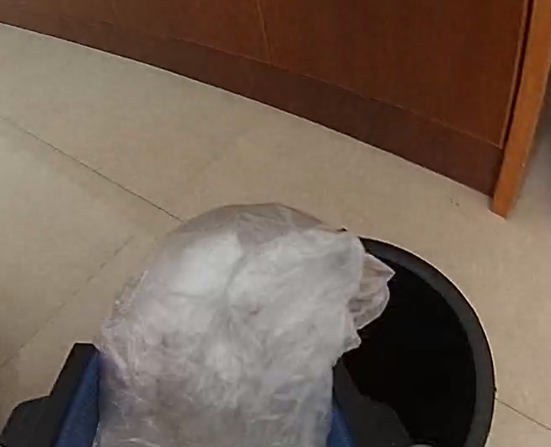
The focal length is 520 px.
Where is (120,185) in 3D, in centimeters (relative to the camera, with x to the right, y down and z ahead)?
(-25.6, -6.3, 82.8)

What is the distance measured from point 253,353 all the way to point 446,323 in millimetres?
311

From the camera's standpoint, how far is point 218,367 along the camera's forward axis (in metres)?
0.098

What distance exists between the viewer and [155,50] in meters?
0.989

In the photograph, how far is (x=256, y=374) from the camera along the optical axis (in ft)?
0.317

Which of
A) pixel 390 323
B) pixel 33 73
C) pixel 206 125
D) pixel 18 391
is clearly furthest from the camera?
pixel 33 73

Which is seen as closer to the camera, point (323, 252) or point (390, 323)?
point (323, 252)

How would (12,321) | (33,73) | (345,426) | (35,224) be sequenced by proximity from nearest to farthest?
1. (345,426)
2. (12,321)
3. (35,224)
4. (33,73)

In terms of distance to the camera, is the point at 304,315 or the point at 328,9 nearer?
the point at 304,315

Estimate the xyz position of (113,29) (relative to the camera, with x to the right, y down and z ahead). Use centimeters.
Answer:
(-33.8, -42.0, 101.5)

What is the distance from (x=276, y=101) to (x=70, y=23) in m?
0.606

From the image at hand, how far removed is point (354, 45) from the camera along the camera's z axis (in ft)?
2.204

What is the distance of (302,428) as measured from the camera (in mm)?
99

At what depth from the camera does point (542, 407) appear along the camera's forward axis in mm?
522

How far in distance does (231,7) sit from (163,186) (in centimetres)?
30.6

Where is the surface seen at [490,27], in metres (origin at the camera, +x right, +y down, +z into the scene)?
(0.249, -0.217, 0.520)

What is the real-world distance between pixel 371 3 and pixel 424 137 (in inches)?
8.40

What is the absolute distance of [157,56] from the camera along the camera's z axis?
99.6 cm

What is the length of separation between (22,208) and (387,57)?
644mm

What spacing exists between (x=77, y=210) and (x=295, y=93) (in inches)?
16.02

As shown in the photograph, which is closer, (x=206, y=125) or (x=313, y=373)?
(x=313, y=373)

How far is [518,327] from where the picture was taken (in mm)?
590

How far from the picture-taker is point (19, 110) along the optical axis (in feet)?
3.365
